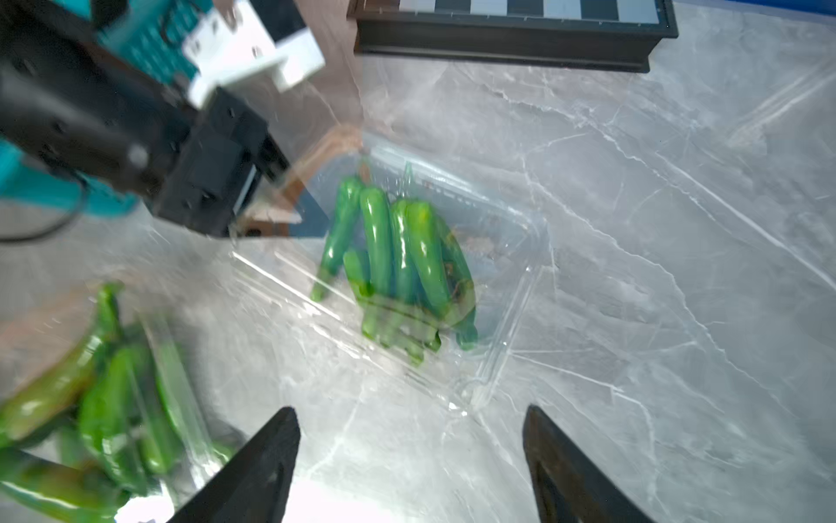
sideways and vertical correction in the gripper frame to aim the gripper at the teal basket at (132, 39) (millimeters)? left: 212, up: 126
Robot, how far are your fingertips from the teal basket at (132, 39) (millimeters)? 318
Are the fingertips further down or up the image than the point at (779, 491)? up
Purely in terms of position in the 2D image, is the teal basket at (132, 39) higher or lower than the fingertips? higher
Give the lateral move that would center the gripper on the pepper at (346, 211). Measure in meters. left: 0.048
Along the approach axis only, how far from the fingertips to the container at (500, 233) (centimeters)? 18.3
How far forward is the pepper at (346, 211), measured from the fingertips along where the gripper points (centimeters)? 14.7
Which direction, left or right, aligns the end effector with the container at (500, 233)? right
